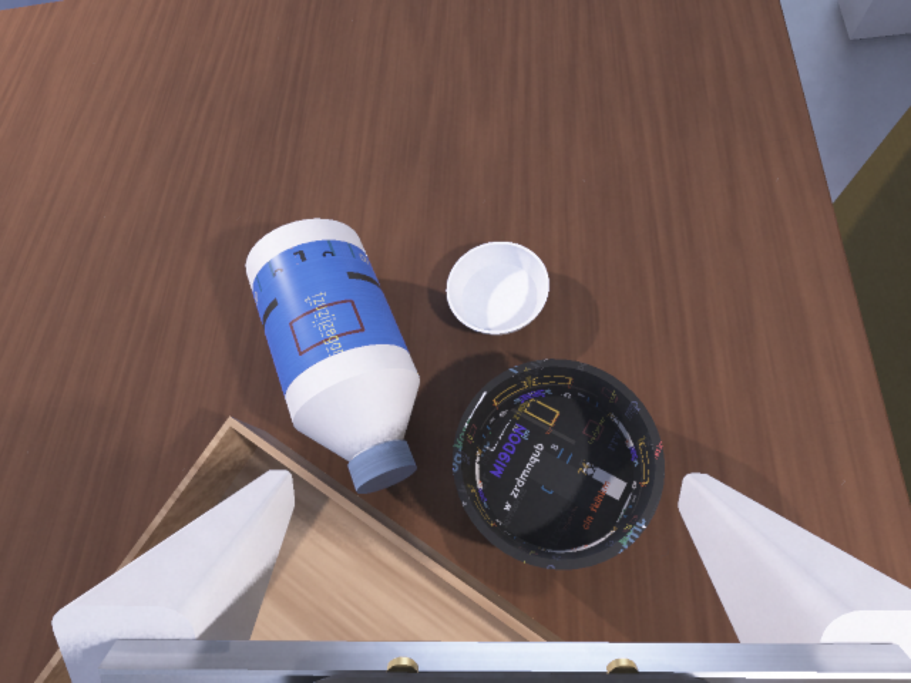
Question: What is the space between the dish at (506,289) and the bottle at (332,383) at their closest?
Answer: 3.2 cm

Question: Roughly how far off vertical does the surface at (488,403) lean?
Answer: 6 degrees

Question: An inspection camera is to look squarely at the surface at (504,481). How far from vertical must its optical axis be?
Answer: 0 degrees

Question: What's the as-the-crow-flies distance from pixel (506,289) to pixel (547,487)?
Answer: 11.3 cm

